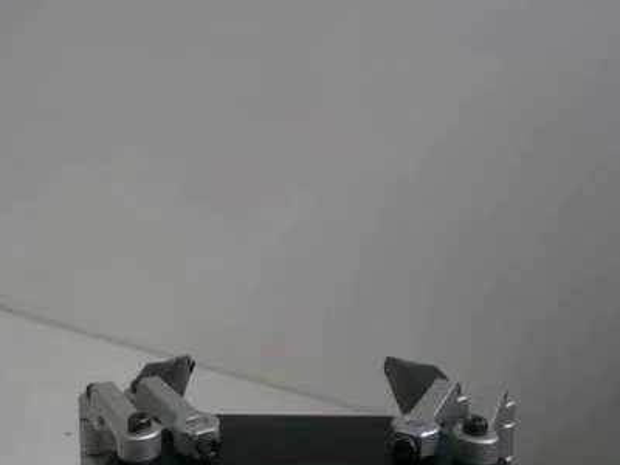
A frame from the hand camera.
Of the two, the spot at pixel x=423, y=462 and the spot at pixel x=527, y=90, the farther is the spot at pixel x=527, y=90.
